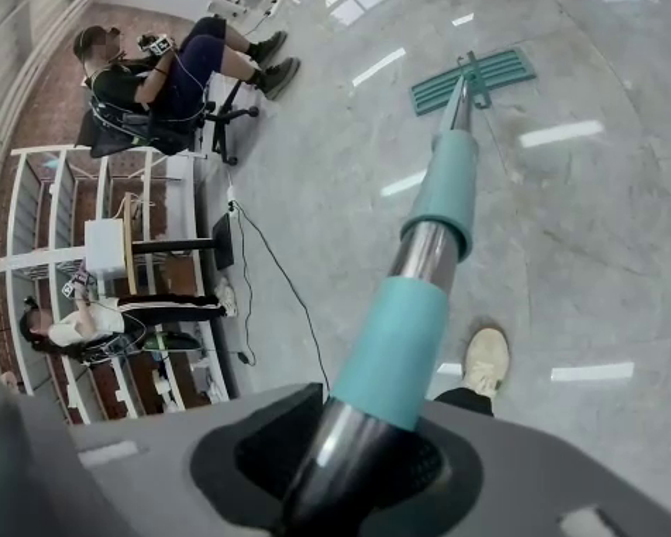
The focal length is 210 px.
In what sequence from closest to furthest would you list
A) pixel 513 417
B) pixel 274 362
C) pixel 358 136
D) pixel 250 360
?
1. pixel 513 417
2. pixel 358 136
3. pixel 274 362
4. pixel 250 360

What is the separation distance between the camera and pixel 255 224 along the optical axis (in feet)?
3.751

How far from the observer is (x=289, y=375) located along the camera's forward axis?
1030mm

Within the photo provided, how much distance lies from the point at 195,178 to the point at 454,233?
110.50 inches

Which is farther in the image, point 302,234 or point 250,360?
point 250,360

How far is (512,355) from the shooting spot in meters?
0.388

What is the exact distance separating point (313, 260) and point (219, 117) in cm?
119.4

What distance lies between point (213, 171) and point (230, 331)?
1392 mm

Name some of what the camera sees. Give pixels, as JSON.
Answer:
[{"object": "mop handle", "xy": [408, 310]}]

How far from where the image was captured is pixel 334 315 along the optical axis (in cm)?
77.1

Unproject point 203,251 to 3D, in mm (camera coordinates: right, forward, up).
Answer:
(-1307, 1912, 183)

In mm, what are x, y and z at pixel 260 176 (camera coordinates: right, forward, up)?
(-413, 1087, 506)

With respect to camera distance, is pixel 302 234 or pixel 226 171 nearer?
pixel 302 234

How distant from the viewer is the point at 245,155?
3.935 ft

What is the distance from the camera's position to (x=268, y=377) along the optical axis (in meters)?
1.211

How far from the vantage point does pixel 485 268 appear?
427 millimetres

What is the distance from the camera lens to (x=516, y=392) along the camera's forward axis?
14.70 inches

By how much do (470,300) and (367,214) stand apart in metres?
0.383
